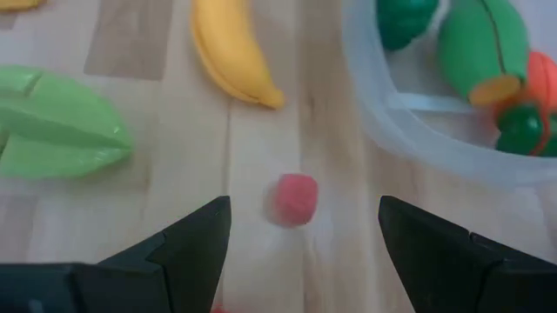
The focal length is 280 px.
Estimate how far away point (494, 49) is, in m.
0.167
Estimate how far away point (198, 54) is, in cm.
17.2
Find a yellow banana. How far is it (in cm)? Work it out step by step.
Pixel: (229, 50)
Edge pixels: (205, 66), (258, 46)
Apparent size = sqrt((258 - 205)^2 + (66 - 46)^2) = 57 px
Actual size: about 3.4 cm
Distance from the camera = focal length * actual size / apparent size = 280 * 3.4 / 57 = 16.7 cm
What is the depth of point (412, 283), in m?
0.085
